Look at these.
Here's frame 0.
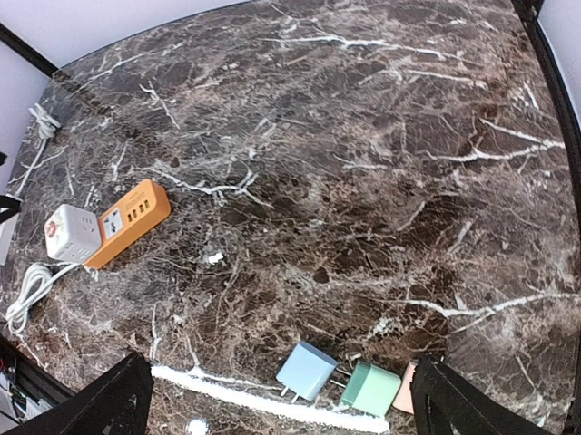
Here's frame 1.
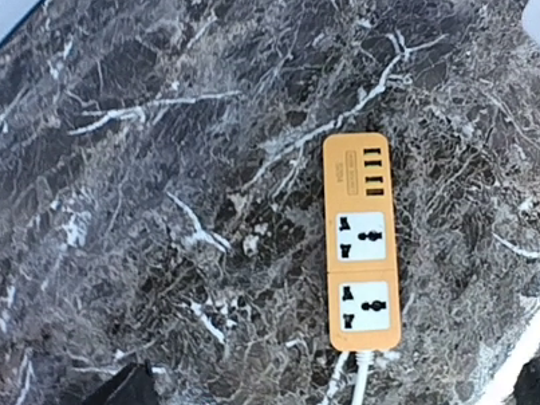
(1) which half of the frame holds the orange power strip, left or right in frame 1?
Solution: right
